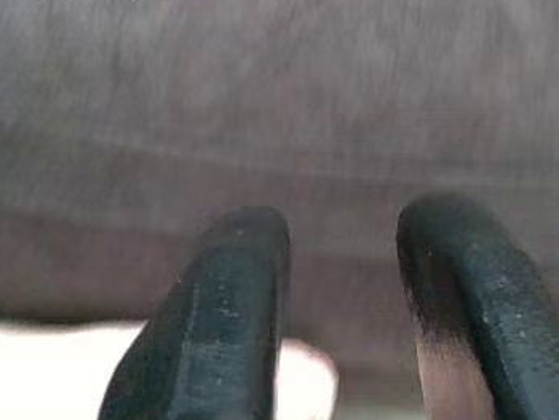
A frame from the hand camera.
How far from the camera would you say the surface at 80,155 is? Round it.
0.24 m.
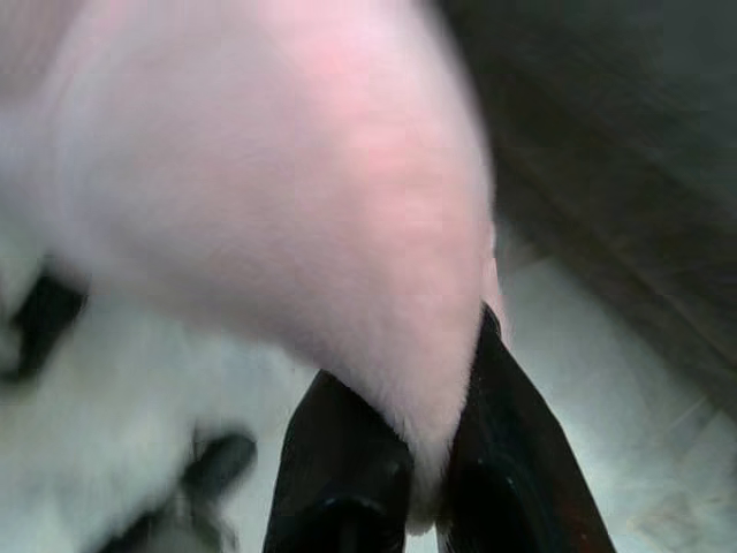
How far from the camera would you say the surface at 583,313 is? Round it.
0.85 m.
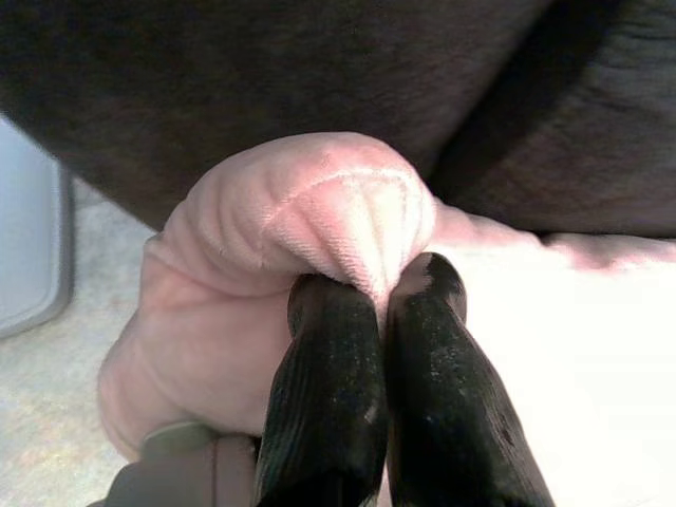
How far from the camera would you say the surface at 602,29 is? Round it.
0.12 m.
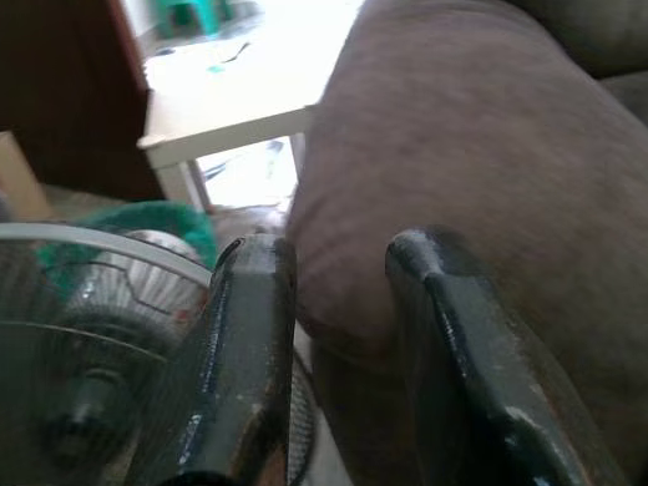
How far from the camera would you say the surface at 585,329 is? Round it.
0.23 m.
